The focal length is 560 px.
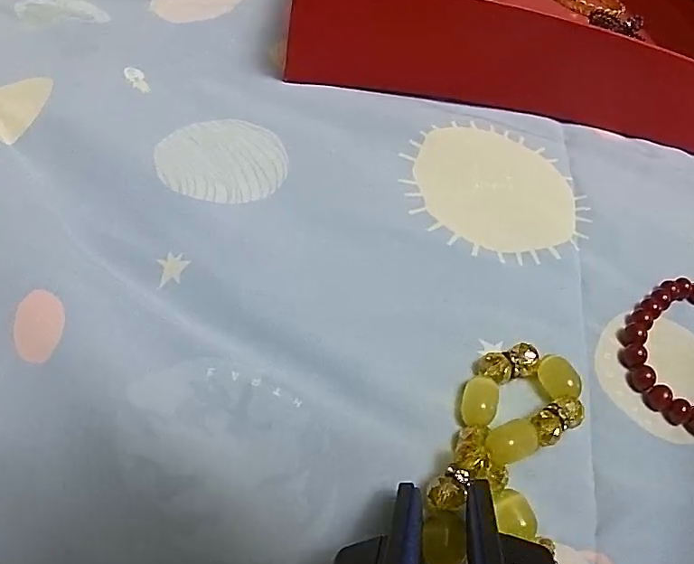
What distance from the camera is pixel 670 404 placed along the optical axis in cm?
14.2

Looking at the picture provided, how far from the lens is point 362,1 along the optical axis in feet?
0.606

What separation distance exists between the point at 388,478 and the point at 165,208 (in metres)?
0.104

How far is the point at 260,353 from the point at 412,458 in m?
0.046

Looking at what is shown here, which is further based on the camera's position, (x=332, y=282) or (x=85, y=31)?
(x=85, y=31)

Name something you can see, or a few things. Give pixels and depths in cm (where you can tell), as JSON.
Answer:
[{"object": "yellow bead bracelet", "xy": [514, 414]}, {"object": "red tray", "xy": [514, 66], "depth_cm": 20.6}, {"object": "blue patterned cloth", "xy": [125, 272], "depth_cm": 14.9}]

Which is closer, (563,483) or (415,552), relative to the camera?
(415,552)

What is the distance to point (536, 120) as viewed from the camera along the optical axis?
8.75 inches

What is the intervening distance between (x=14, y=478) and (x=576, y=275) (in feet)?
0.573

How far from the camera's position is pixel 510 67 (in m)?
0.207

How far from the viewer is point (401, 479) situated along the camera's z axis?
12.3 centimetres

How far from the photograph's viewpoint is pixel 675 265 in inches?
7.18

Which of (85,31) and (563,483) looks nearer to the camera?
(563,483)

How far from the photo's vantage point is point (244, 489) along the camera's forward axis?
0.118 metres

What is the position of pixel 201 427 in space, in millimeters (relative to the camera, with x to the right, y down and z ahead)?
(-35, 33, 125)

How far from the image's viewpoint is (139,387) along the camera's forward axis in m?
0.129

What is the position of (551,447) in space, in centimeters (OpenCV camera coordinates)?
(5.3, 4.3, 13.3)

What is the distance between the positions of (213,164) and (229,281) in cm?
5.0
